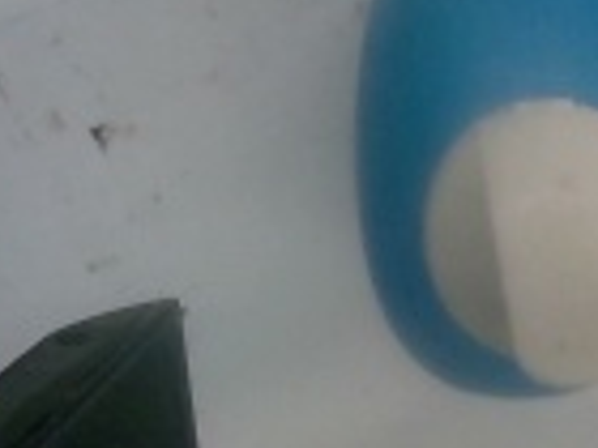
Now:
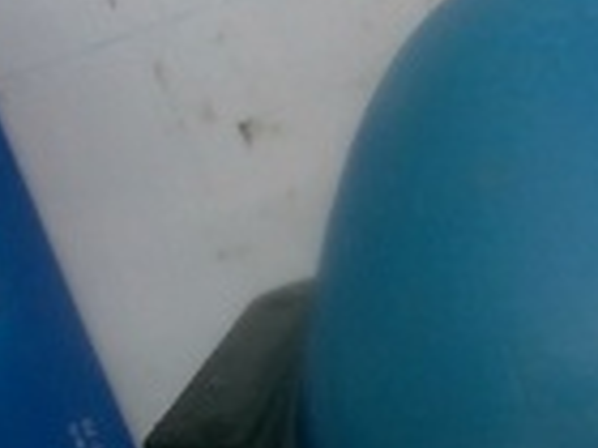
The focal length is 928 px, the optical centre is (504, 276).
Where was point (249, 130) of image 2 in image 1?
[103, 134]
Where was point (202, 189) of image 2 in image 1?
[61, 201]
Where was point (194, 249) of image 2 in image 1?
[61, 264]
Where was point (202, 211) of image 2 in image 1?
[64, 223]
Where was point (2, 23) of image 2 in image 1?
out of view
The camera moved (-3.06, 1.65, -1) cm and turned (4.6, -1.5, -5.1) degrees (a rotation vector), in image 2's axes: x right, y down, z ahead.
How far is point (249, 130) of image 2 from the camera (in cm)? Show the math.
Same point in image 1: (103, 134)
Lens distortion: small
With the camera's turn undone = (103, 134) rotated by (-4.6, 1.5, 5.1) degrees = (146, 177)
Shift in x = 146 - 249 = -103 px
Pixels from centre = 146 - 504 = -358 px
Depth = (focal length * move right - pixels from centre * move ahead) / shift = (928 * (-3.06) - (-358) * (-1)) / (-103) = (-2839.68 - 358) / (-103) = -3197.68 / (-103) = 31.0 cm
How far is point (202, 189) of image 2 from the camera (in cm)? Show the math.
Same point in image 1: (61, 201)
Lens distortion: small
With the camera's turn undone = (61, 201) rotated by (-4.6, 1.5, 5.1) degrees = (97, 239)
Shift in x = 97 - 202 = -105 px
Pixels from centre = 97 - 504 = -407 px
Depth = (focal length * move right - pixels from centre * move ahead) / shift = (928 * (-3.06) - (-407) * (-1)) / (-105) = (-2839.68 - 407) / (-105) = -3246.68 / (-105) = 30.9 cm
